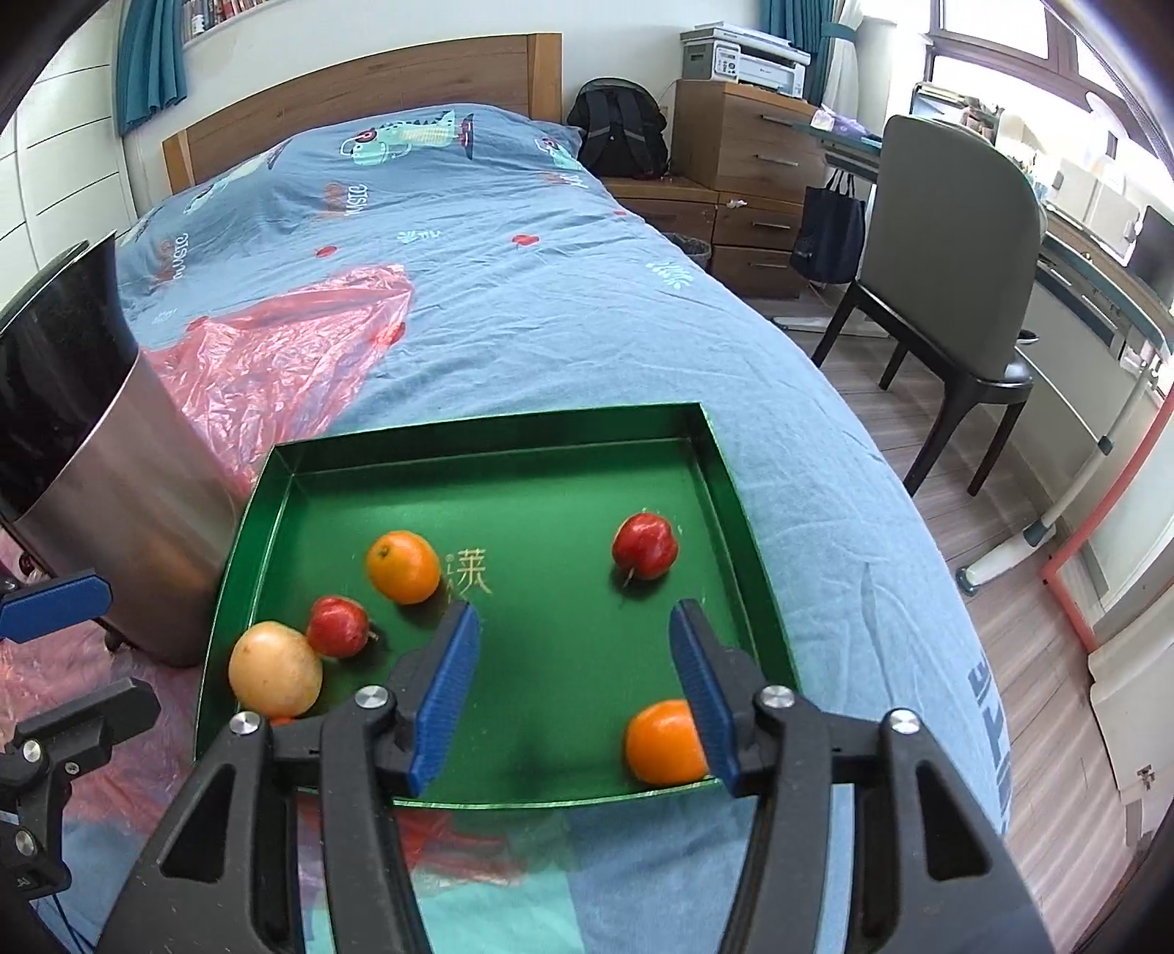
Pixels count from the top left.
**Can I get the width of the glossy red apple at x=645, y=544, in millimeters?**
About 34 mm, judging by the image.

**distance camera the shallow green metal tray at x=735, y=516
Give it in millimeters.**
The depth is 236 mm.

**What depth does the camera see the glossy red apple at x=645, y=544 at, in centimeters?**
Around 22.1 cm.

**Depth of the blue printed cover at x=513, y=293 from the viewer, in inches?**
Close to 17.9 in.

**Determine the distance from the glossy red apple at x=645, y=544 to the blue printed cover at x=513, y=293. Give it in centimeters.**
Looks like 35.2 cm.

